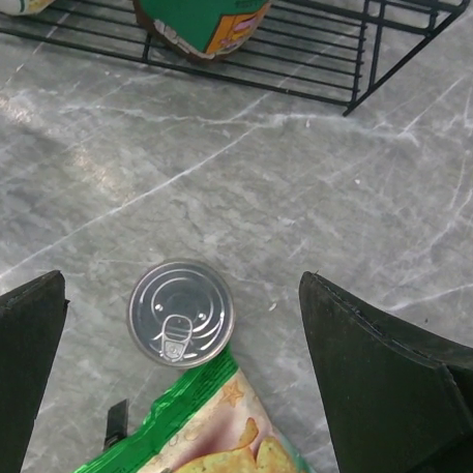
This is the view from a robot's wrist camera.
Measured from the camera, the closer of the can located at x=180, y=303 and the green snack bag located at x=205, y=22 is the can.
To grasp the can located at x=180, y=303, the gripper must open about 7.2 centimeters.
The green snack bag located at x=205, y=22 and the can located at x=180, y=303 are 22.6 centimeters apart.
